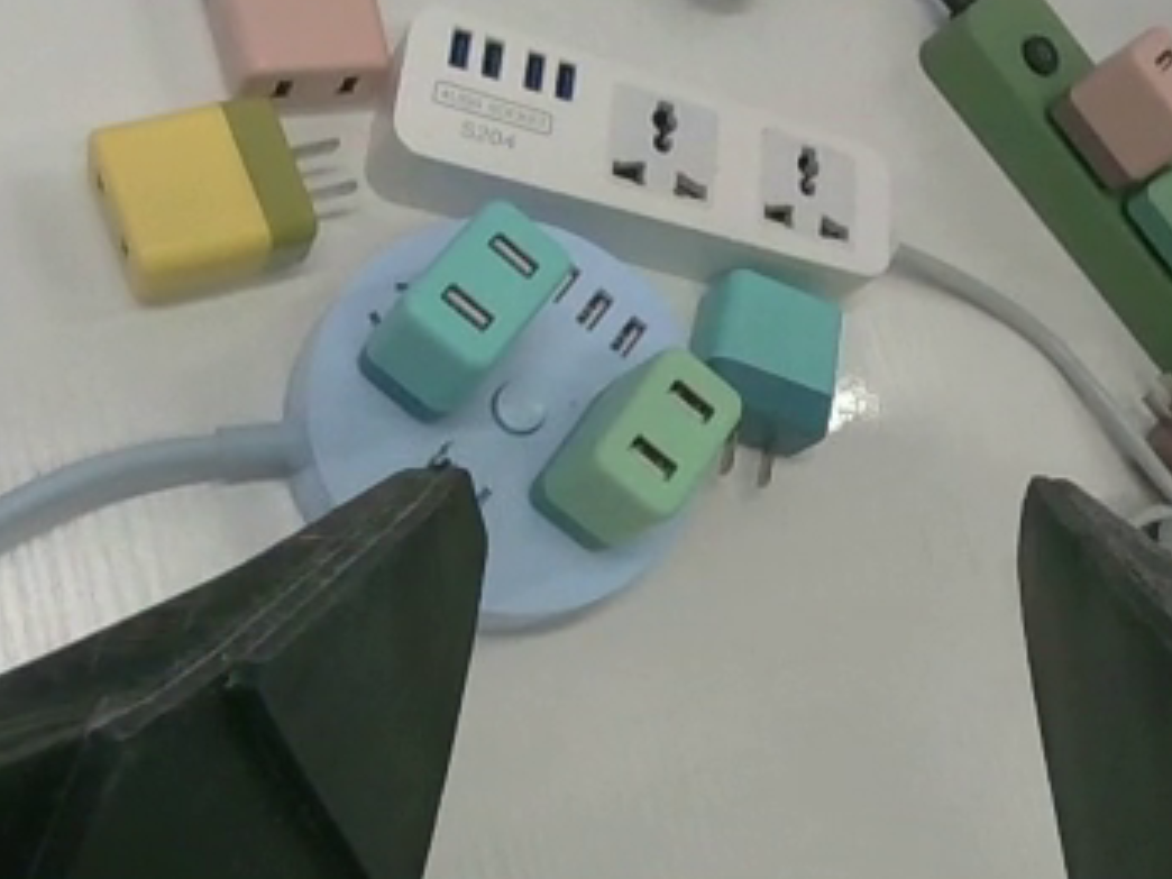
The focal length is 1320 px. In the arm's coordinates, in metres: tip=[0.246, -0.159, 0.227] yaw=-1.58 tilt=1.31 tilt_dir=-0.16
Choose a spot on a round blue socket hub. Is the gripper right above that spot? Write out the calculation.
Round blue socket hub: at (604, 321)
Going straight down, the gripper lands at: (346, 692)
Offset right in the image ≈ 0.050 m
Offset up in the image ≈ 0.099 m
Image right, in the arm's axes = (cos(yaw), sin(yaw)) = (cos(-1.58), sin(-1.58)) = (-0.009, -1.000)
Image up, in the arm's axes = (-sin(yaw), cos(yaw)) = (1.000, -0.009)
Move = offset right · image right + offset up · image up = 0.050 · (-0.009, -1.000) + 0.099 · (1.000, -0.009) = (0.099, -0.051) m
New position = tip + move = (0.246, -0.159) + (0.099, -0.051) = (0.345, -0.210) m
Distance to move = √(0.099² + (-0.051)²) = 0.111 m
Lined up (within 0.02 m)? 0.111 ≥ 0.02, so no
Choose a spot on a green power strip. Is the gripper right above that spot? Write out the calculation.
Green power strip: at (1008, 52)
Going straight down, the gripper lands at: (346, 692)
Offset right in the image ≈ 0.196 m
Offset up in the image ≈ 0.236 m
Image right, in the arm's axes = (cos(yaw), sin(yaw)) = (cos(-1.58), sin(-1.58)) = (-0.009, -1.000)
Image up, in the arm's axes = (-sin(yaw), cos(yaw)) = (1.000, -0.009)
Move = offset right · image right + offset up · image up = 0.196 · (-0.009, -1.000) + 0.236 · (1.000, -0.009) = (0.234, -0.198) m
New position = tip + move = (0.246, -0.159) + (0.234, -0.198) = (0.480, -0.357) m
Distance to move = √(0.234² + (-0.198)²) = 0.307 m
Lined up (within 0.02 m)? 0.307 ≥ 0.02, so no
